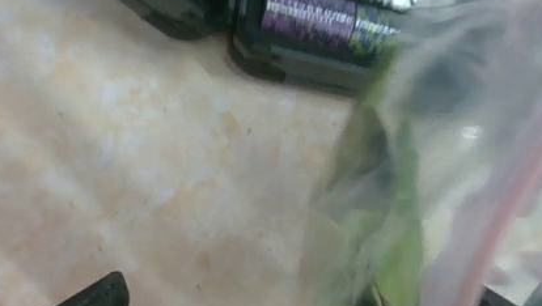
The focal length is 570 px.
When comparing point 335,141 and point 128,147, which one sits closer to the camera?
point 128,147

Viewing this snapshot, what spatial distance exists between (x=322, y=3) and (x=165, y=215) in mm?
195

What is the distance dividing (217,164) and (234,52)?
85 millimetres

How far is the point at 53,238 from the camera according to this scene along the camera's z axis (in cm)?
38.6

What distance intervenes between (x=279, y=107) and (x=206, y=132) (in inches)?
2.56

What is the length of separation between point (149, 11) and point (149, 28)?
7.2 centimetres

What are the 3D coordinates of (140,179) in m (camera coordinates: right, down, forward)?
(-0.095, 0.020, 0.416)

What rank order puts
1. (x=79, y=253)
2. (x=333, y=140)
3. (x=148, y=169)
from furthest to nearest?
(x=333, y=140) > (x=148, y=169) > (x=79, y=253)

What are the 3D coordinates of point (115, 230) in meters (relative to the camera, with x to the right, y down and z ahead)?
(-0.110, 0.055, 0.398)

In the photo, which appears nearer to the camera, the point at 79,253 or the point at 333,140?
the point at 79,253

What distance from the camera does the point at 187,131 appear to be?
17.25 inches

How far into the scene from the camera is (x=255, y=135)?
45.2 centimetres

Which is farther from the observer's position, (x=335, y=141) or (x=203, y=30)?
(x=335, y=141)

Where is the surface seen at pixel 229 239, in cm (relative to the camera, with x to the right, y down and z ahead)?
(-3.1, 6.5, 41.7)

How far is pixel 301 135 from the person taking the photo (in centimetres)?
46.2

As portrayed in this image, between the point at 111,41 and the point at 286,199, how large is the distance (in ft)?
0.594

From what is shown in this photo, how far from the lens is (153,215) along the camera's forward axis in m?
0.409

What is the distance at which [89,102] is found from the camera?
426mm

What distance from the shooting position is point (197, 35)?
41.1cm

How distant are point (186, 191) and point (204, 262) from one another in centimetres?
5.4

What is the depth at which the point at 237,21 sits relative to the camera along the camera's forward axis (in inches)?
16.70

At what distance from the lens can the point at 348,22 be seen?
1.428ft

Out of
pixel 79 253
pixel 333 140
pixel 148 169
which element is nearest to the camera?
pixel 79 253
